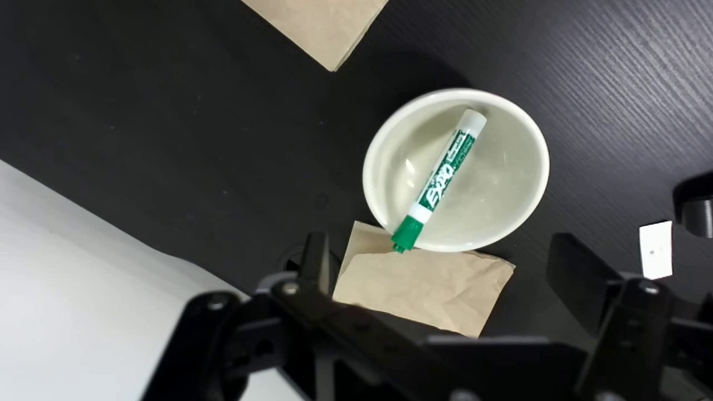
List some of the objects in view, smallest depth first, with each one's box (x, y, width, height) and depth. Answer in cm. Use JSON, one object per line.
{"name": "green expo marker", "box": [392, 109, 95, 144], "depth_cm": 29.5}
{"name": "white bowl", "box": [363, 89, 187, 163], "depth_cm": 32.7}
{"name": "white paper tag", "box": [639, 221, 34, 59], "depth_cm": 37.7}
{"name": "brown paper napkin", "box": [333, 222, 181, 115], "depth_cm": 41.2}

